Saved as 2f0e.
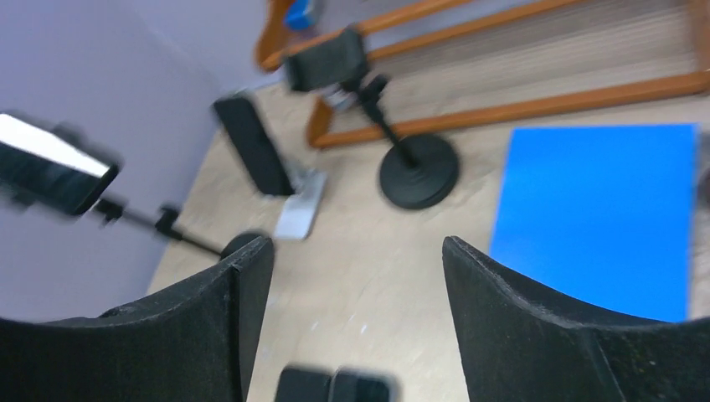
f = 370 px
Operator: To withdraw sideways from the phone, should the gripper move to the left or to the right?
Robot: Right.
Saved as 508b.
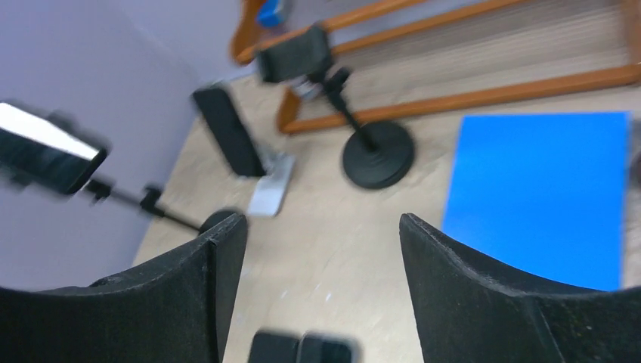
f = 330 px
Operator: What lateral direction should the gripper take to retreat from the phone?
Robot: Right.
